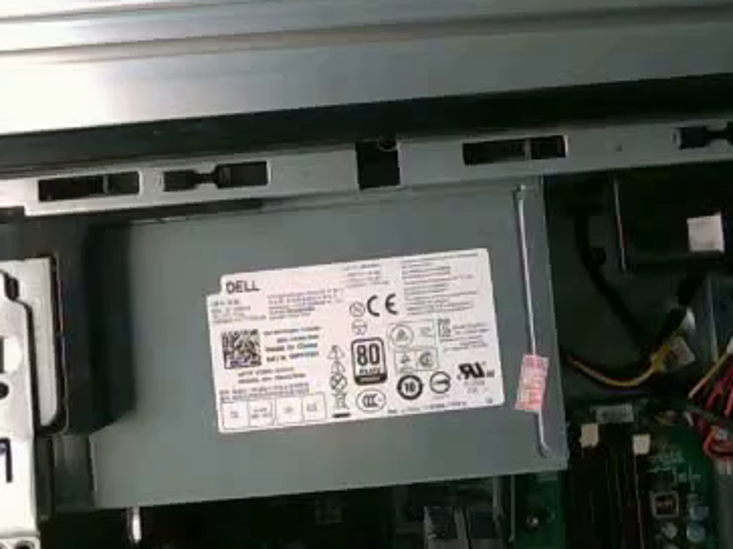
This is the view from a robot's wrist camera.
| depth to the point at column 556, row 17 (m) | 0.37 |
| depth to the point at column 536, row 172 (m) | 0.21 |
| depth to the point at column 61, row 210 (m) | 0.21 |
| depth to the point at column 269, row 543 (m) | 0.36 |
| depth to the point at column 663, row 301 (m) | 0.37 |
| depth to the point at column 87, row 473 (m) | 0.22 |
